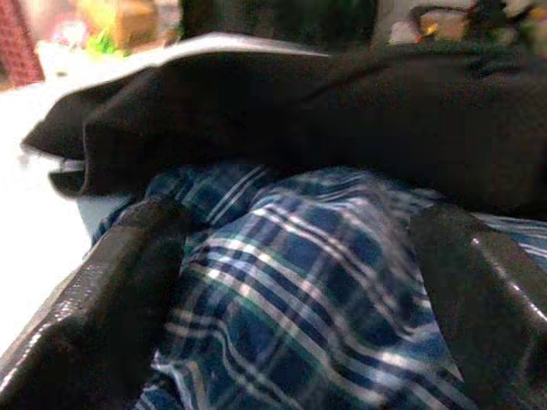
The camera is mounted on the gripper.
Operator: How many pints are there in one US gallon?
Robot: There are 8 pints in one US gallon.
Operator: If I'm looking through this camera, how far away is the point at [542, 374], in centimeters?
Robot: 5.5 cm
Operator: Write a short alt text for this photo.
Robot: A gripper's two dark fingers reach around rumpled plaid fabric, with black cloth just behind it.
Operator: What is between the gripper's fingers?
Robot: Bunched-up plaid cloth
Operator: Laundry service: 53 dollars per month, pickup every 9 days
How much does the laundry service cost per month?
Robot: 53 dollars
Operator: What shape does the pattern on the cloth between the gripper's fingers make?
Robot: The crossing stripes form squares and rectangles, bent by the folds.
